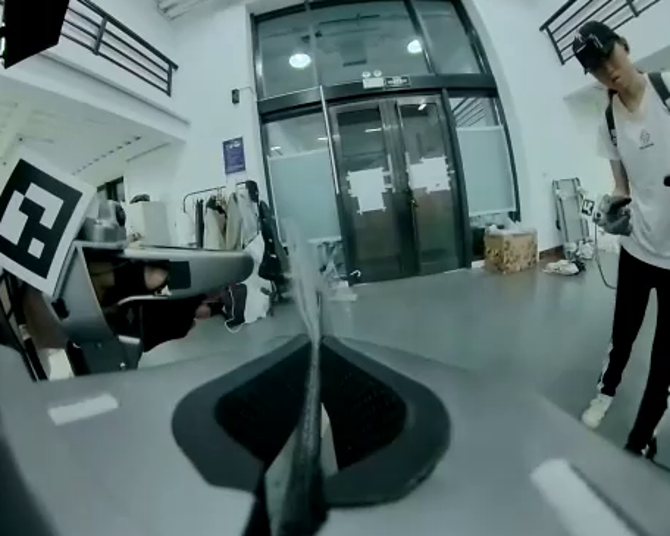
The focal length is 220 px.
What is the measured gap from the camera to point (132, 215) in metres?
2.124

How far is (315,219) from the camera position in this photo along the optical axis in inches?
109.66

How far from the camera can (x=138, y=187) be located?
2.434 meters

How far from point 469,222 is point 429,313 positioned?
150.2 centimetres

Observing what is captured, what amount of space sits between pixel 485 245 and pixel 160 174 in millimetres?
4547

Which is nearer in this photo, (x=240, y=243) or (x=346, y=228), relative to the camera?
(x=240, y=243)

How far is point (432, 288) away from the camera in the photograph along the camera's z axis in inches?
97.23

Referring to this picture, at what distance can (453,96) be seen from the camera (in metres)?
2.224

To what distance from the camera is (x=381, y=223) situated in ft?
9.009

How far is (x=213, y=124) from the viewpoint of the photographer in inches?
85.69

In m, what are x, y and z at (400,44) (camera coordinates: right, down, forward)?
(0.983, -3.059, 2.077)

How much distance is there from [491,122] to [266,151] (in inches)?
125.31

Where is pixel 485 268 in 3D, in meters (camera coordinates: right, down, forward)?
(2.010, 0.062, 2.684)

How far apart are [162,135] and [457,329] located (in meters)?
3.757

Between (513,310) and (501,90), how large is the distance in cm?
284.8

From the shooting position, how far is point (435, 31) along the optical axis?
1964mm

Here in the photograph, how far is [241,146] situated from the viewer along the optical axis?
2.245 m

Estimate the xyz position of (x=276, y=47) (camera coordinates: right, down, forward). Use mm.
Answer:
(-822, -3115, 2139)

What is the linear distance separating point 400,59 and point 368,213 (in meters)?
2.255
